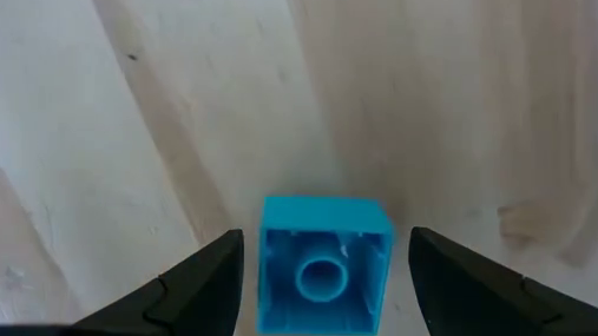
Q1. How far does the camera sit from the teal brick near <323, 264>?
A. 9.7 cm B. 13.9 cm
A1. A

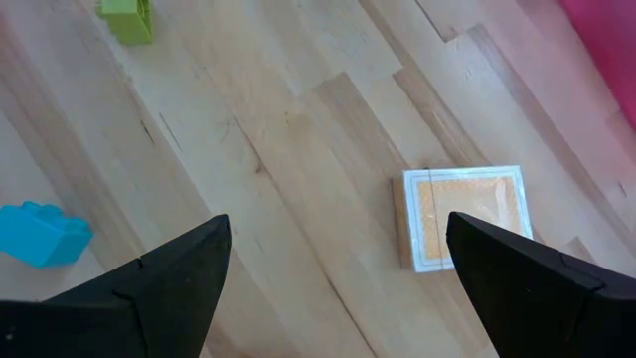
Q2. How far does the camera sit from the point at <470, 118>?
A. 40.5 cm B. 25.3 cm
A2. B

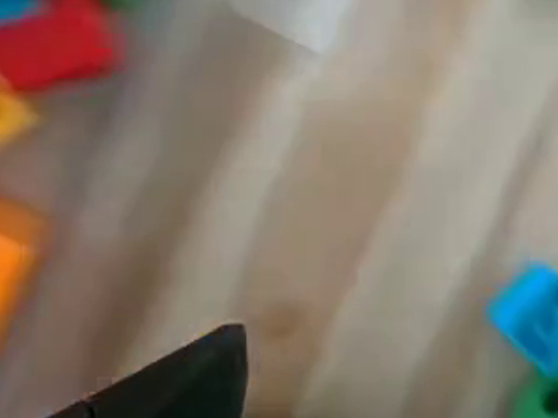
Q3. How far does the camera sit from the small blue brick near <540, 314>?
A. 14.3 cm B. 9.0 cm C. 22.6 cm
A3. C

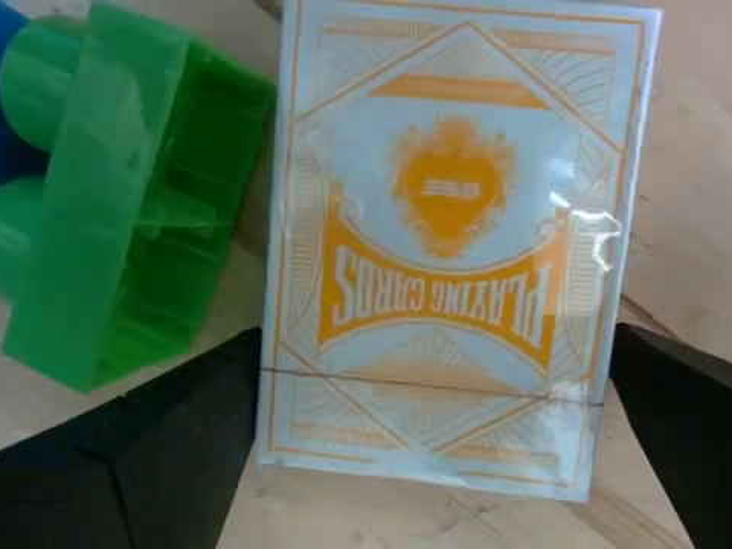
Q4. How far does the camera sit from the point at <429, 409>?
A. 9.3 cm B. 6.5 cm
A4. A

